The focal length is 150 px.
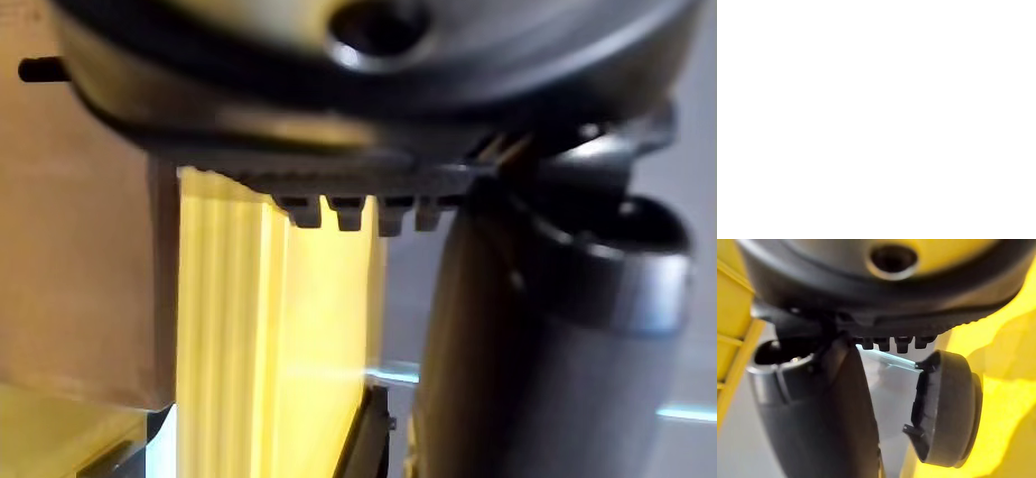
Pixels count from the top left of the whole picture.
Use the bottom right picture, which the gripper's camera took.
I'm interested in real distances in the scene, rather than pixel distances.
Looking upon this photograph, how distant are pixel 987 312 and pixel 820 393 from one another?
0.242 ft

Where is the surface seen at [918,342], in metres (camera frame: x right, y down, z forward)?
(0.033, -0.016, 0.128)

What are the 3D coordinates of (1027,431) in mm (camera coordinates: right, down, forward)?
(84, 40, 83)

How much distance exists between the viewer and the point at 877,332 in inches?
2.63

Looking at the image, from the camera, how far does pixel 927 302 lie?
52mm

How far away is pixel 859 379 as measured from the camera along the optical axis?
0.223ft

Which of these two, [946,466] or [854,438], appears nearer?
[854,438]

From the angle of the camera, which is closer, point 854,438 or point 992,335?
point 854,438

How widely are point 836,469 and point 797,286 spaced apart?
7.0cm

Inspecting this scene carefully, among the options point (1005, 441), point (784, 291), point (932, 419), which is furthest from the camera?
point (932, 419)

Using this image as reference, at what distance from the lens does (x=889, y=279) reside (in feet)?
0.157

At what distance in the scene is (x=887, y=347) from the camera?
11.6cm

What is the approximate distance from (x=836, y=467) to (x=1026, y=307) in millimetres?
165

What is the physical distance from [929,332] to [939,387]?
84 mm

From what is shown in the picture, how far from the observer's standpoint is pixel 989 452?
10.4 cm

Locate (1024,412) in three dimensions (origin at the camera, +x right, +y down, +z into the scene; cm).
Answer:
(8.7, 3.1, 8.9)

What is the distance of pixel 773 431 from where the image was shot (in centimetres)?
5.1

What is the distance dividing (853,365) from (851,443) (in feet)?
0.108

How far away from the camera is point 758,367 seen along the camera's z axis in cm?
4.5

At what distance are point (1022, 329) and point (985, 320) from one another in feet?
0.196

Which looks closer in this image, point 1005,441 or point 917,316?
point 917,316

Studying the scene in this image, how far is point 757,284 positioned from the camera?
2.07 inches

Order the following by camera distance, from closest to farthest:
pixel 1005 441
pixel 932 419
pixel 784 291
pixel 784 291 → pixel 1005 441 → pixel 932 419
